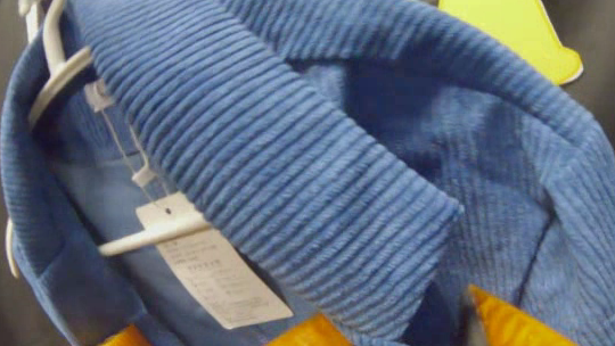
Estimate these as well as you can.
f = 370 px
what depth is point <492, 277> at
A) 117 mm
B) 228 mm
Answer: A
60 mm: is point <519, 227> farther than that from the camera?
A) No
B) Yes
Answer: B
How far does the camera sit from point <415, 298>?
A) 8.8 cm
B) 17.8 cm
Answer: A
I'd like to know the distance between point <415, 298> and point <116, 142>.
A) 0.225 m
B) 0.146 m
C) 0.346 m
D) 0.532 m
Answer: B
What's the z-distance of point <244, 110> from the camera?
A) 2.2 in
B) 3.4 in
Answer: B
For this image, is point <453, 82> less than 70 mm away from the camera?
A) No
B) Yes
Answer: A
